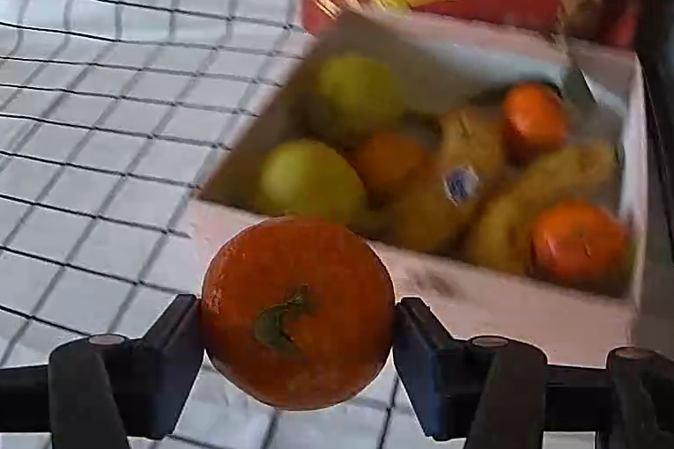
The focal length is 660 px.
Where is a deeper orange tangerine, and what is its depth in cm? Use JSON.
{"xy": [298, 315], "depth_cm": 11.7}
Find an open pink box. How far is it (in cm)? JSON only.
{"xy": [421, 280], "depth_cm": 25.8}
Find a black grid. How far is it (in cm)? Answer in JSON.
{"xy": [7, 179], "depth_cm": 40.9}
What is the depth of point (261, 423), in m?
0.27
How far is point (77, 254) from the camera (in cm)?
35.5
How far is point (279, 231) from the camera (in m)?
0.13
